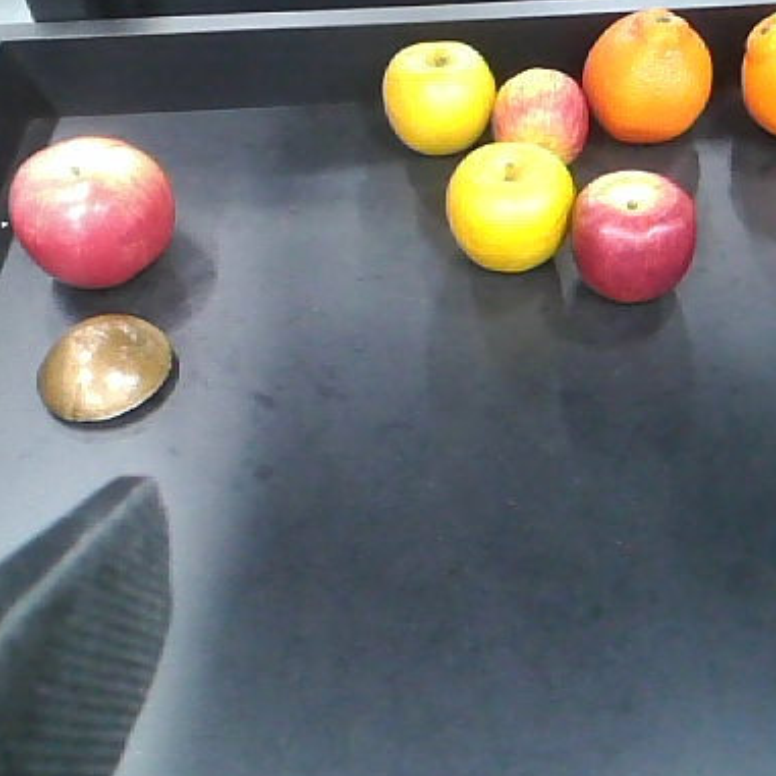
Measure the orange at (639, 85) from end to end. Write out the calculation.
Real size ~ 9.0 cm
Edges: (601, 124), (694, 31)
Size in pixels = sqrt((694 - 601)**2 + (124 - 31)**2) = 132 px
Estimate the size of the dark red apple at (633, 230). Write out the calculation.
Real size ~ 8.1 cm
Edges: (633, 170), (633, 302)
Size in pixels = 302 - 170 = 132 px
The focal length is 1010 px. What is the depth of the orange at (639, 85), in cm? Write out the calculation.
Depth = focal length * real size / size in pixels = 1010 * 9.0 / 132 = 68.9 cm
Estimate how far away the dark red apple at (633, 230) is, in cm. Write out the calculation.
Depth = focal length * real size / size in pixels = 1010 * 8.1 / 132 = 62.0 cm
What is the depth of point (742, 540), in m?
0.51
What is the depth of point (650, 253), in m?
0.59
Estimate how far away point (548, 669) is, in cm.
46.3
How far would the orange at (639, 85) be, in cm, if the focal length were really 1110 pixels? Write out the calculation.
Depth = focal length * real size / size in pixels = 1110 * 9.0 / 132 = 75.7 cm
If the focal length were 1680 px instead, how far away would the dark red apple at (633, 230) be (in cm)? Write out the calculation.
Depth = focal length * real size / size in pixels = 1680 * 8.1 / 132 = 103.1 cm
